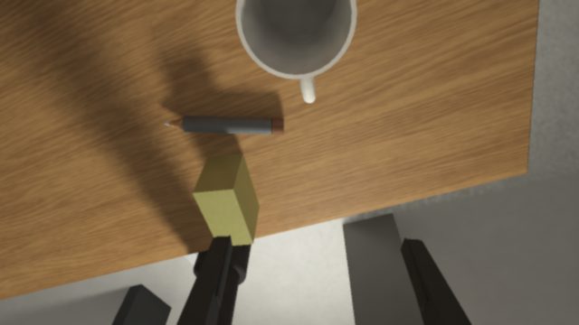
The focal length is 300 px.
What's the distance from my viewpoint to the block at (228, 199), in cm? 33.3
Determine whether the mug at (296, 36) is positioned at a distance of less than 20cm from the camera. no
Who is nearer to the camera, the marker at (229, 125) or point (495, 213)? marker at (229, 125)
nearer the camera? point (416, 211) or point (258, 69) point (258, 69)
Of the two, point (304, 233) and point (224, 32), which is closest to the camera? point (224, 32)
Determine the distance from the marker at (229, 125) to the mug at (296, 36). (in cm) 11.7
